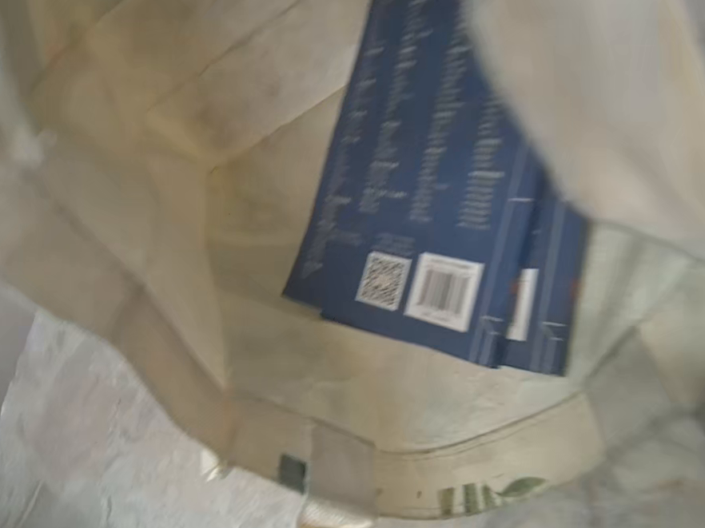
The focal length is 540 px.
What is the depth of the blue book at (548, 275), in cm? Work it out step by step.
Physical size ~ 2.5 cm
Edges: (521, 270), (578, 282)
Size in the image = sqrt((578 - 521)**2 + (282 - 270)**2) = 58 px
Distance = focal length * physical size / size in the image = 540 * 2.5 / 58 = 23.3 cm
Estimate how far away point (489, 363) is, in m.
0.223
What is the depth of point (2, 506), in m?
0.503
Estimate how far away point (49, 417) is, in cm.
50.1
